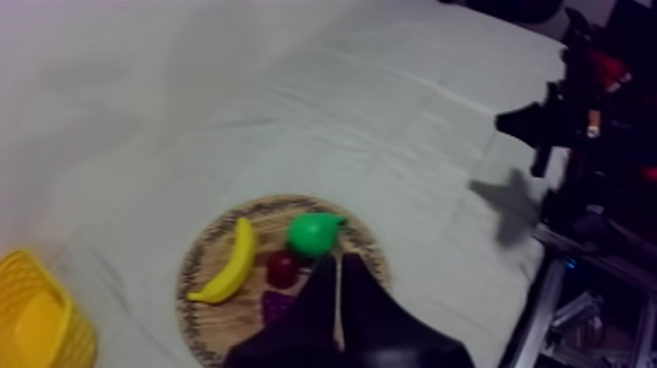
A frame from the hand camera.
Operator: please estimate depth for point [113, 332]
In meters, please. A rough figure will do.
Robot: Approximately 0.51 meters.
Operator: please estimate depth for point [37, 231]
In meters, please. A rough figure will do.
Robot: Approximately 0.54 meters.
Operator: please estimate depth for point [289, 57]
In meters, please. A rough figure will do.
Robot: Approximately 0.94 meters.
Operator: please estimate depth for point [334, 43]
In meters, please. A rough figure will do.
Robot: Approximately 0.97 meters.
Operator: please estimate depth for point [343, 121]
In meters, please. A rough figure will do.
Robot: Approximately 0.78 meters.
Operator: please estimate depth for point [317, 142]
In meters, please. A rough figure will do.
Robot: Approximately 0.74 meters.
